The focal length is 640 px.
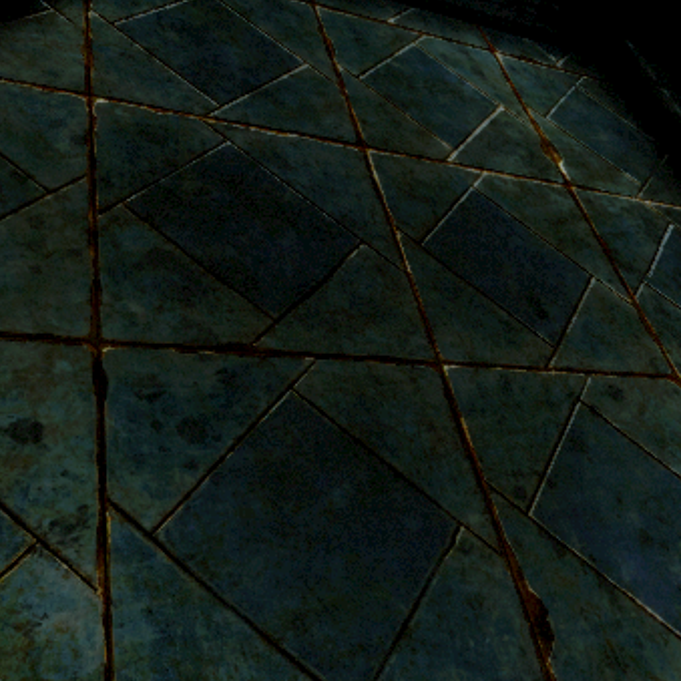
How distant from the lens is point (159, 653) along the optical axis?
5.23 ft

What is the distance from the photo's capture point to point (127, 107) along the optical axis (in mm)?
2946

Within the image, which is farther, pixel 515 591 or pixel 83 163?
pixel 83 163

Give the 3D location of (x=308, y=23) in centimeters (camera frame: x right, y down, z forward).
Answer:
(-22, -188, 410)

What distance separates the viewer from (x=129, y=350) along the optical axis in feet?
7.05

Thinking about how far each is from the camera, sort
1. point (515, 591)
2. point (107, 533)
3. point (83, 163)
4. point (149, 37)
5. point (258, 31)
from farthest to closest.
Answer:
point (258, 31) > point (149, 37) > point (83, 163) > point (515, 591) > point (107, 533)

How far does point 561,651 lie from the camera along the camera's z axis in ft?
6.91

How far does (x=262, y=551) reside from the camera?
74.6 inches

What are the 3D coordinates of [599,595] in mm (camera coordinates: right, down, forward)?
(912, 914, 2314)

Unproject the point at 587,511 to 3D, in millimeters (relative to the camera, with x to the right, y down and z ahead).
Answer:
(941, 669, 2543)

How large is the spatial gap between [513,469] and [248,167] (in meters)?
1.76

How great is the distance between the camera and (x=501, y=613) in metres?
2.10

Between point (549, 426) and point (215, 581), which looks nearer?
point (215, 581)

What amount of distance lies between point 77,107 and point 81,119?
0.08 m

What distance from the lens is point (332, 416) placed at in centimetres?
233

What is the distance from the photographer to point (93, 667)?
1.51 meters

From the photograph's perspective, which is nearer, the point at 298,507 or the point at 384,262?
the point at 298,507

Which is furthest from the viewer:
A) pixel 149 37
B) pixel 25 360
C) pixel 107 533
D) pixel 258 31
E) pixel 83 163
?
pixel 258 31

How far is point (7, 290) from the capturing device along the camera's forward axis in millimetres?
2100

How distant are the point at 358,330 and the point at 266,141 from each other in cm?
115

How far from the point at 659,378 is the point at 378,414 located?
1.61 meters

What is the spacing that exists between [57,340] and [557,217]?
112 inches

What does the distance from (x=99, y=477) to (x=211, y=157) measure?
1675 mm
